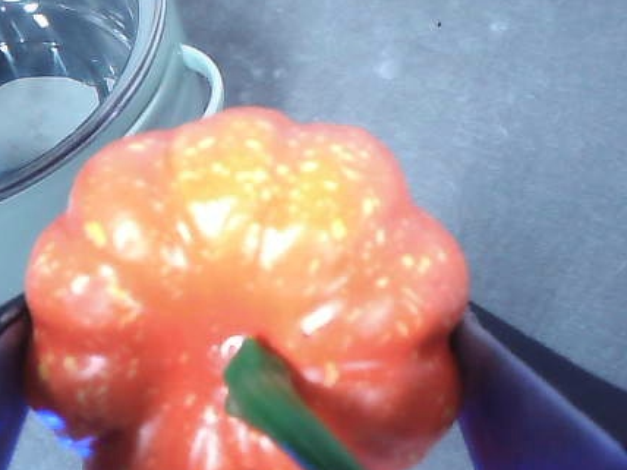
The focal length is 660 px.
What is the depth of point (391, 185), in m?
0.108
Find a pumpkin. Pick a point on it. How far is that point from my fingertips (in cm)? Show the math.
Where the fingertips would meet: pixel (241, 308), depth ~ 13.4 cm
Pumpkin: pixel (245, 287), depth ~ 9.7 cm
Ahead = object depth - fingertip depth = 9.7 - 13.4 = -3.7 cm
Right of the fingertips ~ 0.1 cm
Down from the fingertips ~ -1.0 cm
Total distance = sqrt(ahead**2 + right**2 + down**2) = sqrt((-3.7)**2 + 0.1**2 + (-1.0)**2) = 3.8 cm
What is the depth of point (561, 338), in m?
0.366
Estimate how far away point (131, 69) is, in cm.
31.8
